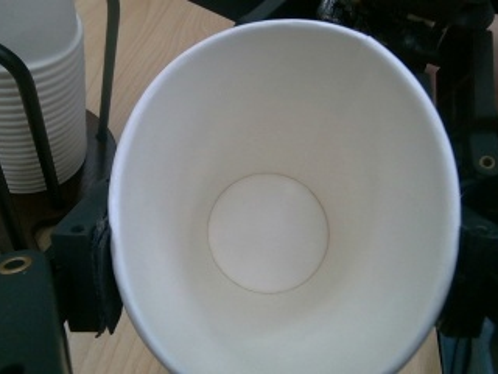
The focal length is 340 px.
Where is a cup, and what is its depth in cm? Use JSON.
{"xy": [268, 234], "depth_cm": 11.5}
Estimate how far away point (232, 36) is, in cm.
7.5
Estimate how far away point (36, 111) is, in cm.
14.6
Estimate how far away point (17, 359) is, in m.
0.046
